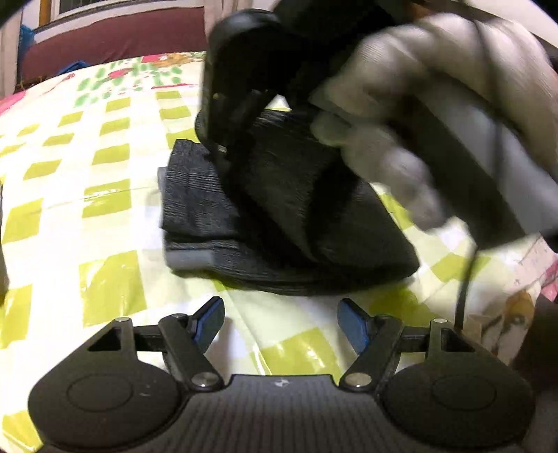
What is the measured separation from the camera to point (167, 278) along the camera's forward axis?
7.49 inches

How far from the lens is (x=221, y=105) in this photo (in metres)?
0.118

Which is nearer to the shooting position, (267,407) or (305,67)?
(267,407)

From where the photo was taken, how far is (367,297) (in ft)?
0.678

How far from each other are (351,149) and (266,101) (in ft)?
0.167

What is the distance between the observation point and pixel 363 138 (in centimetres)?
10.3

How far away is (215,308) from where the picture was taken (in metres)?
0.126

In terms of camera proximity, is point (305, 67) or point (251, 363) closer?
point (305, 67)

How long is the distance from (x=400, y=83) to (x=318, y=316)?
6.41 inches

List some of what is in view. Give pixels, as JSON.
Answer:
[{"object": "pants", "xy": [279, 216]}]

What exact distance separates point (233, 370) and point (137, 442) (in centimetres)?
12.4

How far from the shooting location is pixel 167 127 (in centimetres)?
36.2

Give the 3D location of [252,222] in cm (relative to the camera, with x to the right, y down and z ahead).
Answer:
(-2.1, -1.6, 20.3)

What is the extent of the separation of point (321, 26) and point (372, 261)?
0.522ft

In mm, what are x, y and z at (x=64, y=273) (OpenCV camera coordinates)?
(-186, 27, 168)

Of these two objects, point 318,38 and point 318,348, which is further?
point 318,348

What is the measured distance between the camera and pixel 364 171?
0.358 feet

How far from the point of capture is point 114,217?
0.219 metres
